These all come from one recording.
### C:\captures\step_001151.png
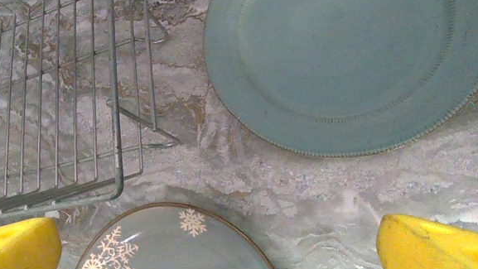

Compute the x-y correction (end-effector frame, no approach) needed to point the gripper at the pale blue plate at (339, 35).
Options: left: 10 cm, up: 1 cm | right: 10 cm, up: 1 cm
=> right: 10 cm, up: 1 cm
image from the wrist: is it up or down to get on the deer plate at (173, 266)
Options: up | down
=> down
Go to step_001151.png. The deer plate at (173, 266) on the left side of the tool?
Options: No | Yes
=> Yes
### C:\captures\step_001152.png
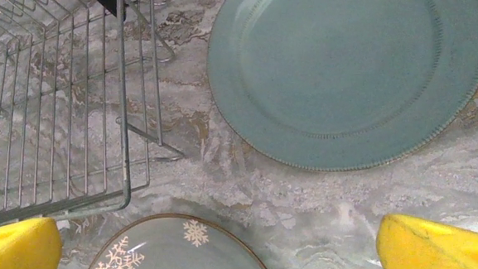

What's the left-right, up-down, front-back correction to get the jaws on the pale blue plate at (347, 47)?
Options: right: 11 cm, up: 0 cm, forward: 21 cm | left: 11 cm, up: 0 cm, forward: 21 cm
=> right: 11 cm, up: 0 cm, forward: 21 cm
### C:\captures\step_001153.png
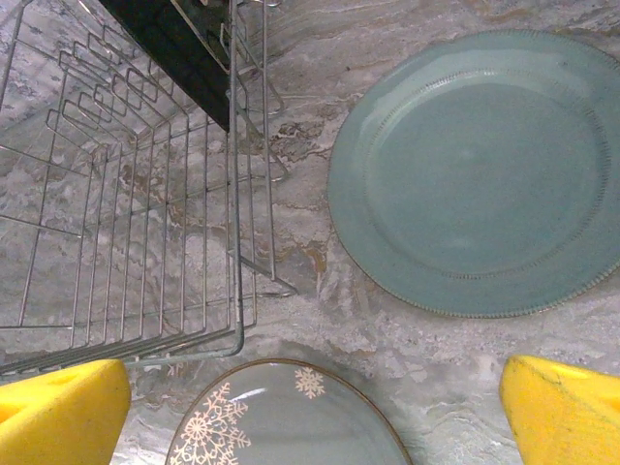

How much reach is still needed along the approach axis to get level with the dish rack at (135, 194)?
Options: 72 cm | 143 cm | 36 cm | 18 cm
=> 36 cm
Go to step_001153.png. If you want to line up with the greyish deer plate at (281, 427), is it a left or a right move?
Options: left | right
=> left
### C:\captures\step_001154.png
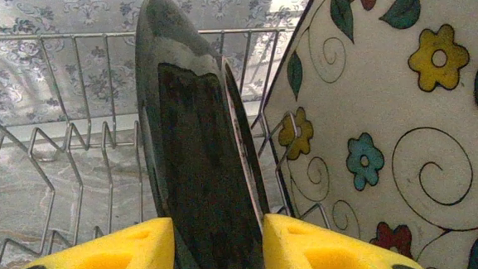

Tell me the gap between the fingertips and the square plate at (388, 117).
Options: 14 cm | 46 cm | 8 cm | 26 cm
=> 14 cm
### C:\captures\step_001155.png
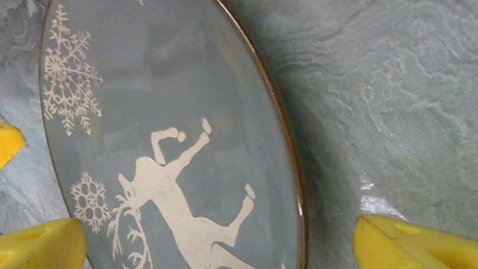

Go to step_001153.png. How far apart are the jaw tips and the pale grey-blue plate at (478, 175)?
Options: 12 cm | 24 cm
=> 24 cm
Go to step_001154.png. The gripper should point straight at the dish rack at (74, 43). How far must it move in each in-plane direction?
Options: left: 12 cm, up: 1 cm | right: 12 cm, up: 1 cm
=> left: 12 cm, up: 1 cm
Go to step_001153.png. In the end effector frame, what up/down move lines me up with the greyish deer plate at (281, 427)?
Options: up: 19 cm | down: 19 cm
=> down: 19 cm
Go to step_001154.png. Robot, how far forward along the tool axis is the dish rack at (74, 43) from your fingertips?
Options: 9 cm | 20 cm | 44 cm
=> 20 cm
